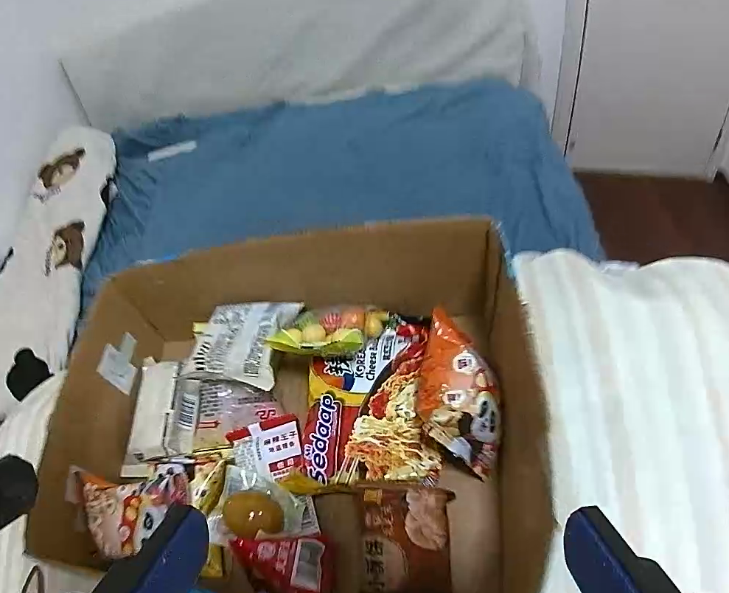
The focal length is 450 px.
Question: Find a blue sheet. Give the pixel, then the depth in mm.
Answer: (351,170), 1099 mm

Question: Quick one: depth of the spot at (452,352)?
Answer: 311 mm

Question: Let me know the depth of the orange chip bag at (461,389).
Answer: 297 mm

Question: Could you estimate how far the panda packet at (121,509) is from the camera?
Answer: 301 mm

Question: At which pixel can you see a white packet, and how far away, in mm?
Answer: (239,345), 372 mm

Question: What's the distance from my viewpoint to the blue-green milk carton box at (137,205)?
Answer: not visible

